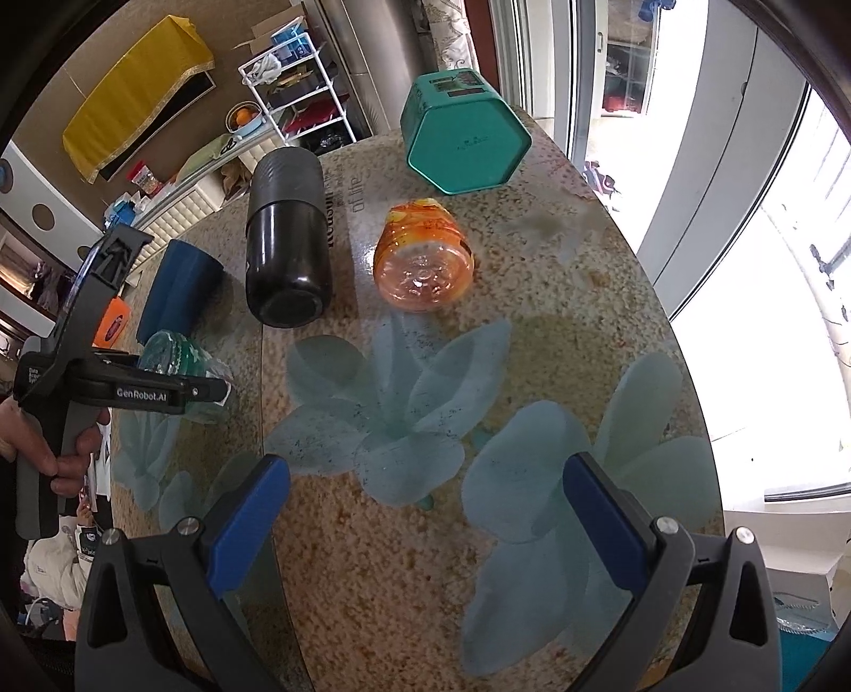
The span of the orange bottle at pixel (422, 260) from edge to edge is 61mm.
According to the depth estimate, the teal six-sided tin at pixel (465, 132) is 210mm from the camera.
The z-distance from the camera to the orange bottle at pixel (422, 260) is 190mm.
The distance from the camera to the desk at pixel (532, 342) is 213mm.
